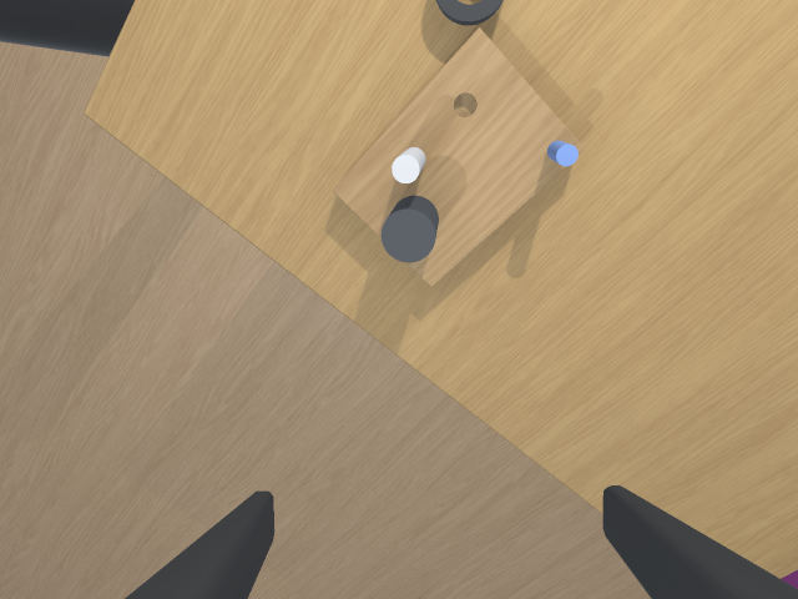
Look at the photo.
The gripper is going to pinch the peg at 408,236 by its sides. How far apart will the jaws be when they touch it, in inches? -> Around 1.5 in
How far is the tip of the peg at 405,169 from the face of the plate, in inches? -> Around 2.4 in
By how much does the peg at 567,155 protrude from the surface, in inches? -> Around 1.4 in
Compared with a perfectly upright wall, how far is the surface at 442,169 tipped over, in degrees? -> Around 90 deg
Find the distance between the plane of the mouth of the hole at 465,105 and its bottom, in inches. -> Around 0.3 in
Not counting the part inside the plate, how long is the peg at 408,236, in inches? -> Around 2.1 in
